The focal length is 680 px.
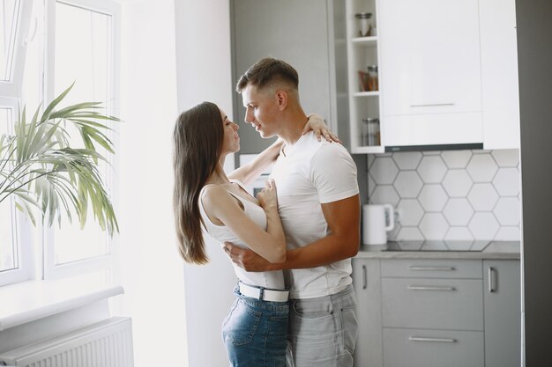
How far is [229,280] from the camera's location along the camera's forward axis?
3.98 meters

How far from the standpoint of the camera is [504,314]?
3629mm

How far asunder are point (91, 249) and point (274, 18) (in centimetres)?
168

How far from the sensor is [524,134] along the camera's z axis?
263 cm

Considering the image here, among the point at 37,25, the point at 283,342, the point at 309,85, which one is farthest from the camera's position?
the point at 309,85

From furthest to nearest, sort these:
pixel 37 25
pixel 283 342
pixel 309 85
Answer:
pixel 309 85, pixel 37 25, pixel 283 342

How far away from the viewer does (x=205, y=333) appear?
3.74 meters

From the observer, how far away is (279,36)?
13.1ft

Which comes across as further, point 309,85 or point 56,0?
point 309,85

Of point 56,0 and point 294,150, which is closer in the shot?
point 294,150

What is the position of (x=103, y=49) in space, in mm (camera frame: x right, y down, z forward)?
(-910, -708, 3607)

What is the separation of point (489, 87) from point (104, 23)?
2.13 metres

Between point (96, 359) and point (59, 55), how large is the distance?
1484mm

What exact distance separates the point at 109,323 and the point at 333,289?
3.94 feet

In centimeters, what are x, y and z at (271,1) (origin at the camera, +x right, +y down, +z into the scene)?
(-3, -107, 399)

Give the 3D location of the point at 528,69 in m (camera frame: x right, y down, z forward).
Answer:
(0.96, -0.44, 2.60)

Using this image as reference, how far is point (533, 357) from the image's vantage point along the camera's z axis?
104 inches

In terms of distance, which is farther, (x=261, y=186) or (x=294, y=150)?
(x=261, y=186)

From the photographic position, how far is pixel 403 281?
3.80m

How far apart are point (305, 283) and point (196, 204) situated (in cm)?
45

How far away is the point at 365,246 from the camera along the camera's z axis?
402 cm

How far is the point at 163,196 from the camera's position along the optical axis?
3.62 meters

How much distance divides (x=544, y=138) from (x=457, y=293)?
52.7 inches
